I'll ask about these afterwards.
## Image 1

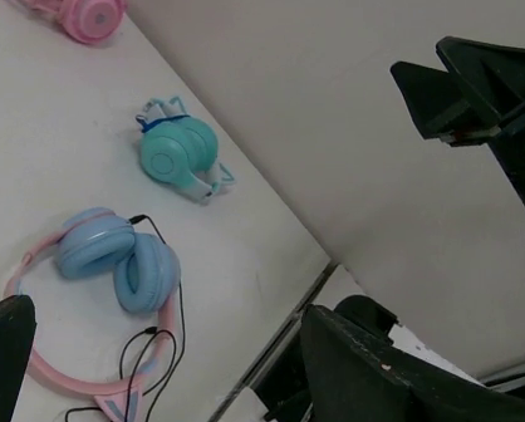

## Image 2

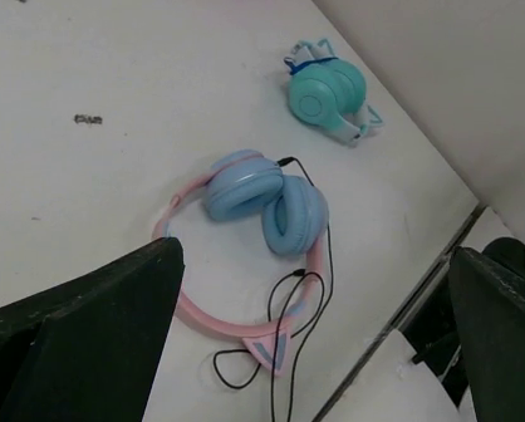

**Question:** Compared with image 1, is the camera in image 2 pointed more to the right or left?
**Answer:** left

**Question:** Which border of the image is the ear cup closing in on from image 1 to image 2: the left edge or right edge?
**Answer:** right edge

